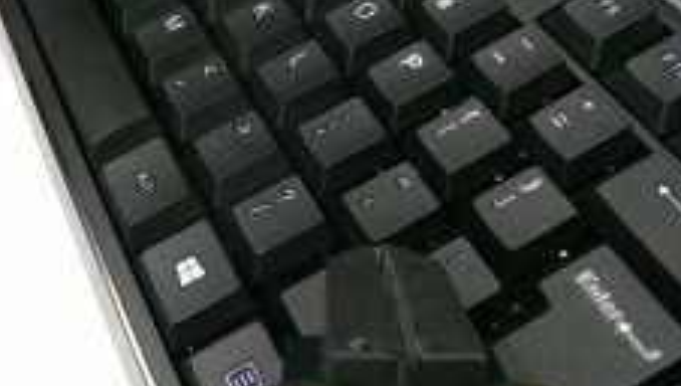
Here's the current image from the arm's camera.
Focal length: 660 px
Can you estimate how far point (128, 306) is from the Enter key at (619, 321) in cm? In the real scene, the Enter key at (619, 321) and point (128, 306) are separated by 8.7 centimetres, point to point.
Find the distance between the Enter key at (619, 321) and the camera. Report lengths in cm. The picture puts the Enter key at (619, 321) at a depth of 10.5 centimetres.
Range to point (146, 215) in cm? Point (146, 215) appears at a camera distance of 12.8 centimetres.
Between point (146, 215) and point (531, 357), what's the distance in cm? Point (146, 215) and point (531, 357) are 7.6 centimetres apart.
